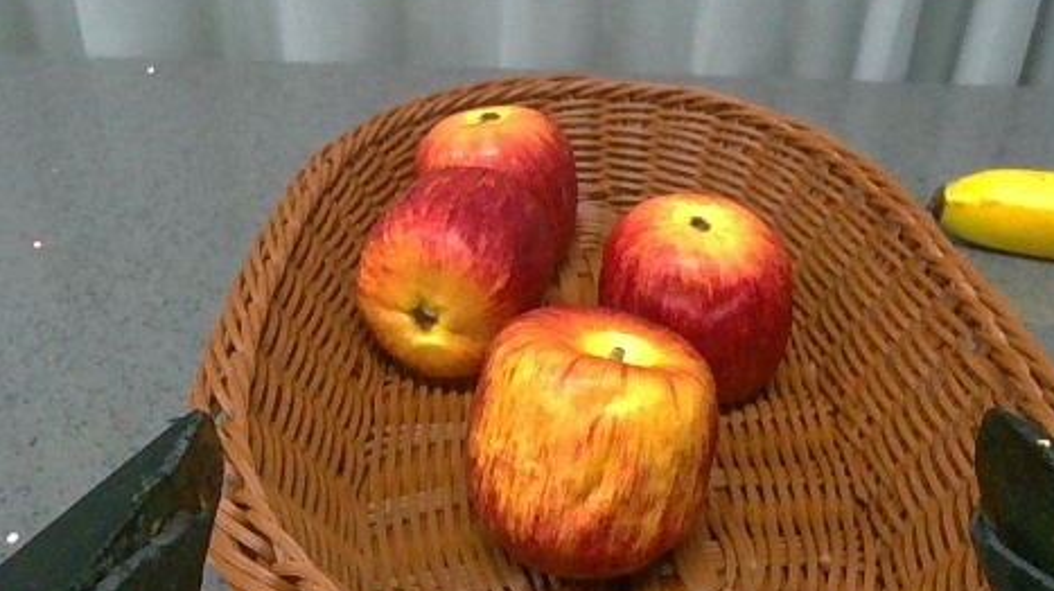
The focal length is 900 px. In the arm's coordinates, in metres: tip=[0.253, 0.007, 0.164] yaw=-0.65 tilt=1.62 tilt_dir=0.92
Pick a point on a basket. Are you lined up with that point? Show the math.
Basket: at (865, 587)
Going straight down, the gripper lands: below the image
Error right in the image ≈ 0.097 m
Error up in the image ≈ 0.096 m
Image right, in the arm's axes = (cos(yaw), sin(yaw)) = (cos(-0.65), sin(-0.65)) = (0.796, -0.605)
Image up, in the arm's axes = (-sin(yaw), cos(yaw)) = (0.605, 0.796)
Move = error right × image right + error up × image up = 0.097 × (0.796, -0.605) + 0.096 × (0.605, 0.796) = (0.135, 0.018) m
New position = tip + move = (0.253, 0.007) + (0.135, 0.018) = (0.388, 0.025) m
Distance to move = √(0.135² + 0.018²) = 0.136 m
Lined up (within 0.02 m)? 0.136 ≥ 0.02, so no
